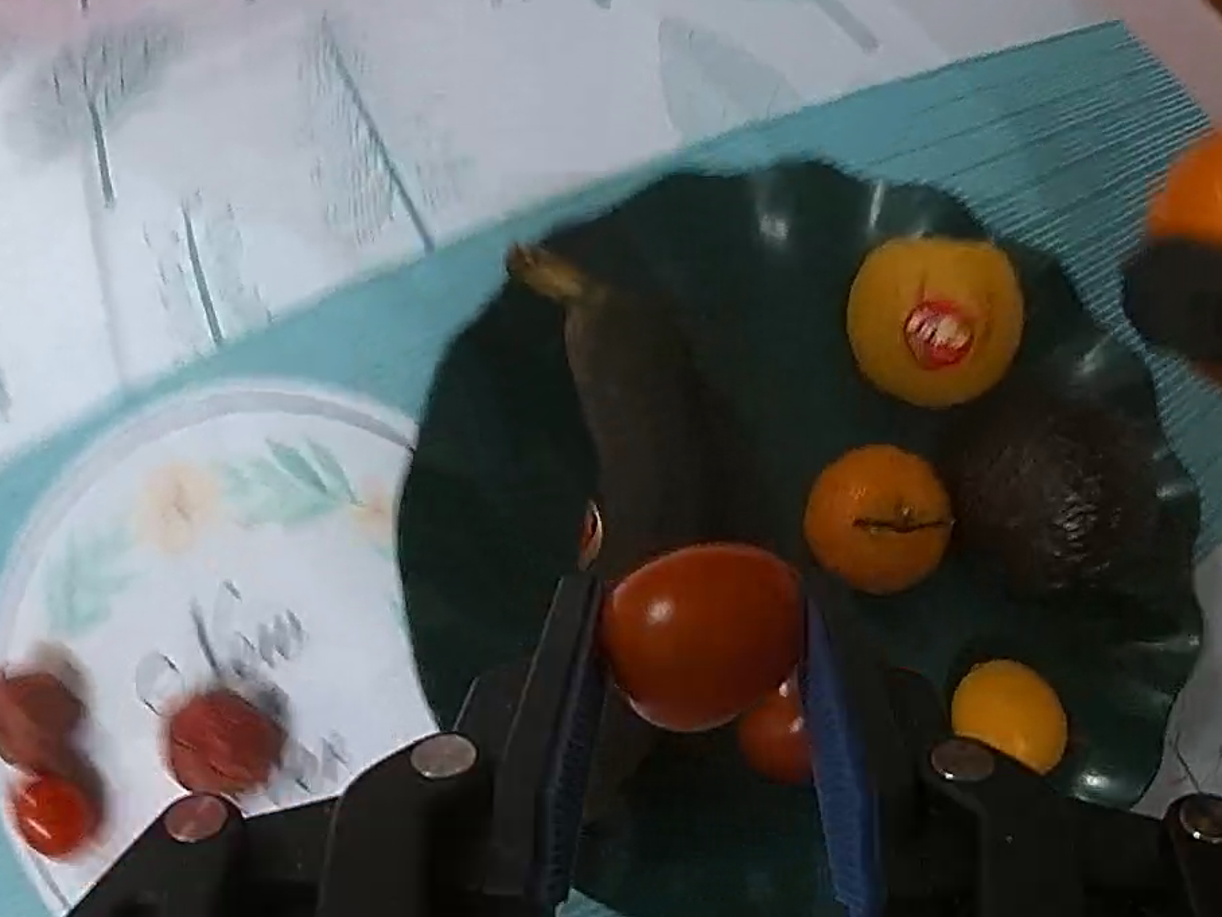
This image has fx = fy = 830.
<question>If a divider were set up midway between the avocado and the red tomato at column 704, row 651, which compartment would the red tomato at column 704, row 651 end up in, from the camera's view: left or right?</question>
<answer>Left</answer>
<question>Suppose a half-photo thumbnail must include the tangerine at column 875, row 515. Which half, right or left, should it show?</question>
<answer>Right</answer>
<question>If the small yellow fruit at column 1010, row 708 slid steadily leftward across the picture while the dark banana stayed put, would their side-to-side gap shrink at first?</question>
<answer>Yes</answer>
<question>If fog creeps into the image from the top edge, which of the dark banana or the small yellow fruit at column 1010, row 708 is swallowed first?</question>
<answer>The dark banana</answer>
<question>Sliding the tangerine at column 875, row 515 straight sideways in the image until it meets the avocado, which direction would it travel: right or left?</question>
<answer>Right</answer>
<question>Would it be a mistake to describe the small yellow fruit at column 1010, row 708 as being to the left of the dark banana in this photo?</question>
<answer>Yes</answer>
